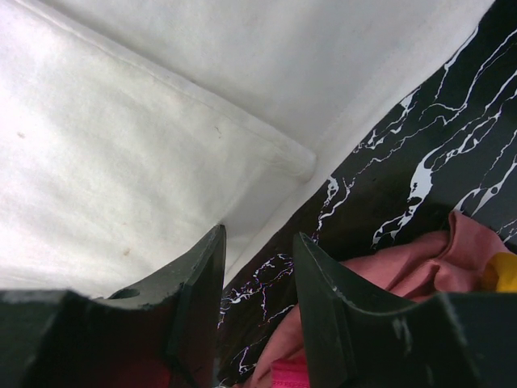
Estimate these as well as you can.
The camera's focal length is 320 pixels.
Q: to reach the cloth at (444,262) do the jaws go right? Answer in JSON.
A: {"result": true}
